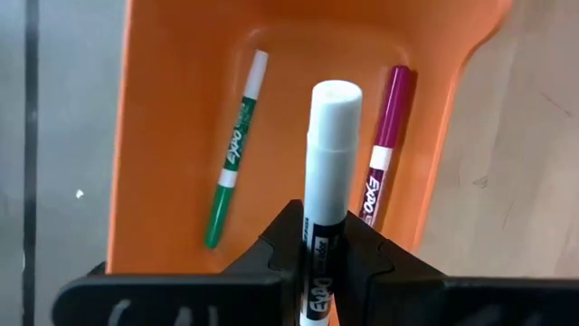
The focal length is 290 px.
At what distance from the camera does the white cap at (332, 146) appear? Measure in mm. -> 63 millimetres
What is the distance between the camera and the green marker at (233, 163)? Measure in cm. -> 18.9 centimetres
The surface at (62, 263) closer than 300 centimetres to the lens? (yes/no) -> yes
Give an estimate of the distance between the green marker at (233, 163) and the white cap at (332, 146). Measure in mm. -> 134 millimetres
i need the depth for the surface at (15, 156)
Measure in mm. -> 1376 millimetres
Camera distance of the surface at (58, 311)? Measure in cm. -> 3.5 centimetres
